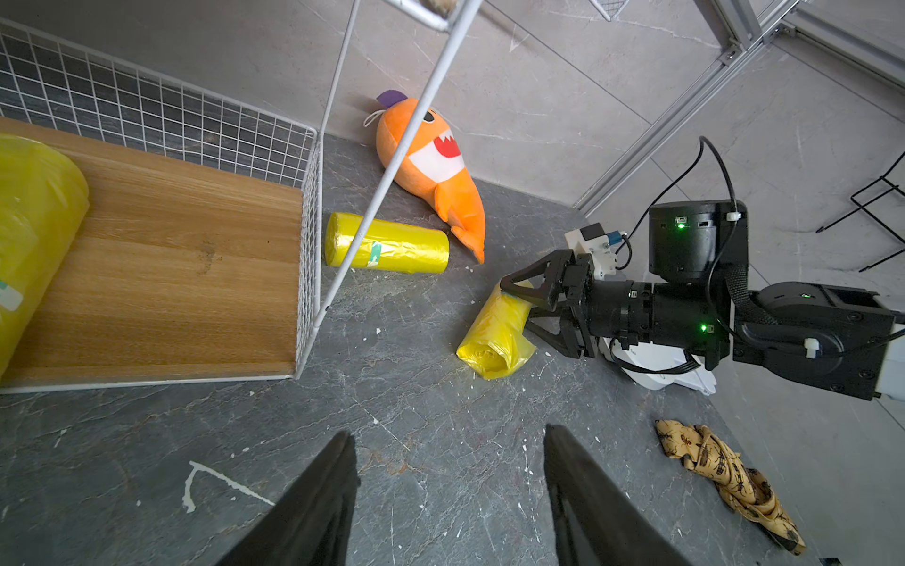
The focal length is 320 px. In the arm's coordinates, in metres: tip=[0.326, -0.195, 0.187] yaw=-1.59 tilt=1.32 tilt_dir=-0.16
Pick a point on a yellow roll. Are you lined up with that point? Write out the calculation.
Yellow roll: pixel (495, 337)
Going straight down, the gripper lands at: (317, 542)
Offset right in the picture ~ 0.116 m
Offset up in the picture ~ 0.151 m
Picture right, in the arm's axes = (cos(yaw), sin(yaw)) = (cos(-1.59), sin(-1.59)) = (-0.019, -1.000)
Picture up, in the arm's axes = (-sin(yaw), cos(yaw)) = (1.000, -0.019)
Move = offset right * picture right + offset up * picture up = 0.116 * (-0.019, -1.000) + 0.151 * (1.000, -0.019) = (0.149, -0.119) m
New position = tip + move = (0.326, -0.195) + (0.149, -0.119) = (0.475, -0.314) m
Distance to move = sqrt(0.149**2 + (-0.119)**2) = 0.191 m
Lined up (within 0.02 m)? 0.191 >= 0.02, so no
